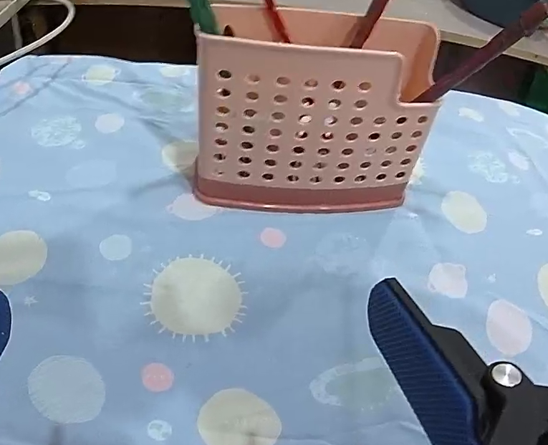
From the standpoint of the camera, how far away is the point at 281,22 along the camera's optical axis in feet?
0.988

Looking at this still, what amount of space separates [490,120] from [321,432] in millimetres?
437

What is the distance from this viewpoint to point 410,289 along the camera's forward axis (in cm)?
32.4

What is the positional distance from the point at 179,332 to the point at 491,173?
0.355 meters

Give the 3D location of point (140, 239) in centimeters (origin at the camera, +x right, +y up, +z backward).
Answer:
(-9.9, -1.4, -32.0)

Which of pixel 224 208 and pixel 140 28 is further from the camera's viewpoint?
pixel 140 28

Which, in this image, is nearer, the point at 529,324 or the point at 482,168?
the point at 529,324

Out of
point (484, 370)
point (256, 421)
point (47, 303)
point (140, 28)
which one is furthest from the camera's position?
point (140, 28)

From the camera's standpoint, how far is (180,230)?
0.332m

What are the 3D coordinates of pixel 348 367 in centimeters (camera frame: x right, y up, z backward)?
(5.1, -9.6, -27.7)

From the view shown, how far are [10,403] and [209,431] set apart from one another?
121 millimetres

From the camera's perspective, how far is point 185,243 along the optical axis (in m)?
0.325

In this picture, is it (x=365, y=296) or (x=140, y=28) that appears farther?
(x=140, y=28)

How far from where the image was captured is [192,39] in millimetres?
721

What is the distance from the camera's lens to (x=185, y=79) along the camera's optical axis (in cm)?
47.2

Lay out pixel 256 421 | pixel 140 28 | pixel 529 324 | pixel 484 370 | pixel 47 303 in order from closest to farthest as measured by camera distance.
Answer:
1. pixel 484 370
2. pixel 256 421
3. pixel 47 303
4. pixel 529 324
5. pixel 140 28

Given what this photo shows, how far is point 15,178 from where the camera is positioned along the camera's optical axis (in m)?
0.338

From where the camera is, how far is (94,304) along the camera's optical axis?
277 mm

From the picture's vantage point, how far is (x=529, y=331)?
30.8cm

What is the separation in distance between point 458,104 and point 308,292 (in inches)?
14.11

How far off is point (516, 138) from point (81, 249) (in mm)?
504

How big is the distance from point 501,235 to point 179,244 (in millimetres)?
288

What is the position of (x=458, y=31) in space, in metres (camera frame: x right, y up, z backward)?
(0.322, 0.297, -0.641)
